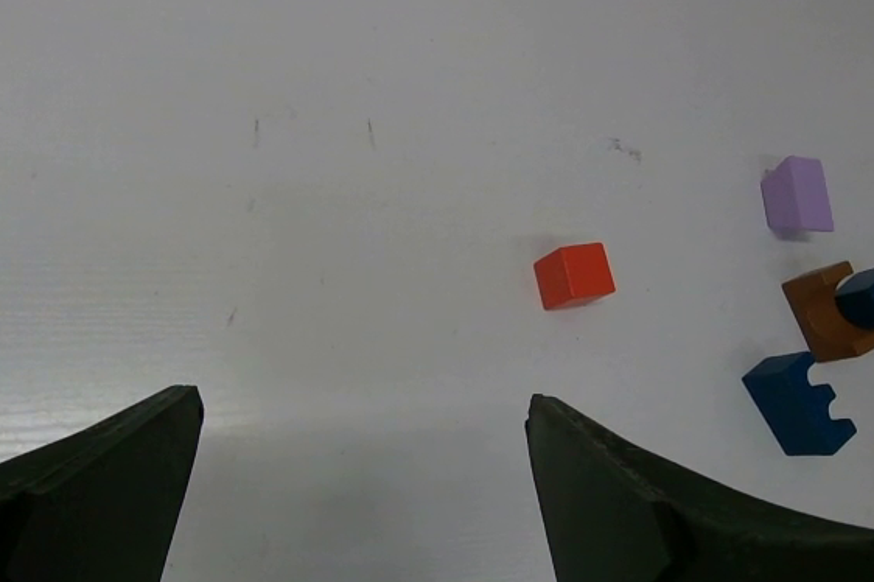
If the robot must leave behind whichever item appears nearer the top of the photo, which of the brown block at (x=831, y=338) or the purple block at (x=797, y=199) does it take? the brown block
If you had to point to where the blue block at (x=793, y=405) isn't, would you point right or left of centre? left
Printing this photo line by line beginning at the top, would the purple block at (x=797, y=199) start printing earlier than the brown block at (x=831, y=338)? yes
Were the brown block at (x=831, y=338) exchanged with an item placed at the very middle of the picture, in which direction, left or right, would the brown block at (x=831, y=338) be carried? left
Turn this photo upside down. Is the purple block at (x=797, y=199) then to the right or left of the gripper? left
